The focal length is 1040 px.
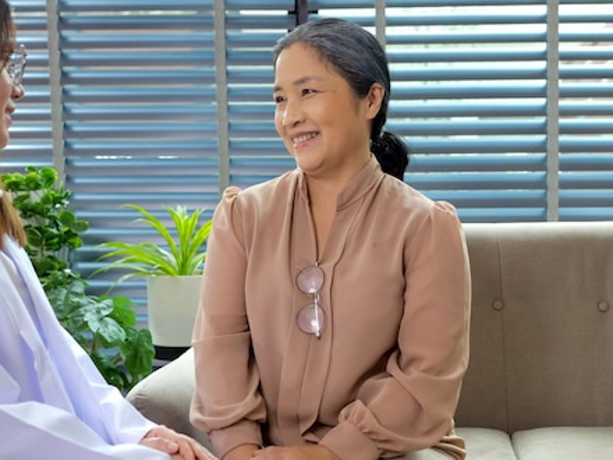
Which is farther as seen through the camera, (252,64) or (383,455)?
(252,64)

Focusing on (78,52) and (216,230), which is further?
(78,52)

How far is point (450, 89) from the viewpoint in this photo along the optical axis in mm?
3735

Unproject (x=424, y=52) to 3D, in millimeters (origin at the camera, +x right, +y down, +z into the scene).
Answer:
(421, -636, 3733)

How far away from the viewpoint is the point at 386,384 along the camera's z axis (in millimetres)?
2150

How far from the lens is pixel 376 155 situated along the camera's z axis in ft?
8.44

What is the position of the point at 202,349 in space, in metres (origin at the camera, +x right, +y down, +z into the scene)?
(-0.23, 0.26, 2.26)

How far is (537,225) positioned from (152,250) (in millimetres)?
1507

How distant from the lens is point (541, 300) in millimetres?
2854

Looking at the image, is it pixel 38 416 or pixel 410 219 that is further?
pixel 410 219

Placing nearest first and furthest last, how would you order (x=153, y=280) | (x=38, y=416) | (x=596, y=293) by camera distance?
1. (x=38, y=416)
2. (x=596, y=293)
3. (x=153, y=280)

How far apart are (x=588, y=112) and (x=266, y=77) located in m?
1.16

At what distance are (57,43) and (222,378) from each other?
2.00 meters

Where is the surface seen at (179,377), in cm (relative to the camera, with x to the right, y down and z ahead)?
(-30, 34, 243)

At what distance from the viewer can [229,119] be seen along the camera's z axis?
150 inches

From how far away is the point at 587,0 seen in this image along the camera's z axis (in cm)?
365

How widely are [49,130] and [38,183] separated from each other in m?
0.47

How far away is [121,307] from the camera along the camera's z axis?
11.3ft

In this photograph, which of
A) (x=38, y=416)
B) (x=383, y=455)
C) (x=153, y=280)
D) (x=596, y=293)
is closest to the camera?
(x=38, y=416)

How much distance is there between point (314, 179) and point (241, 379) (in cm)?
47

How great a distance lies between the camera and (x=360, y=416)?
2.13 m

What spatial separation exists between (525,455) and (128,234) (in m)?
1.82

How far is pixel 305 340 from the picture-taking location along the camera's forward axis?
2203mm
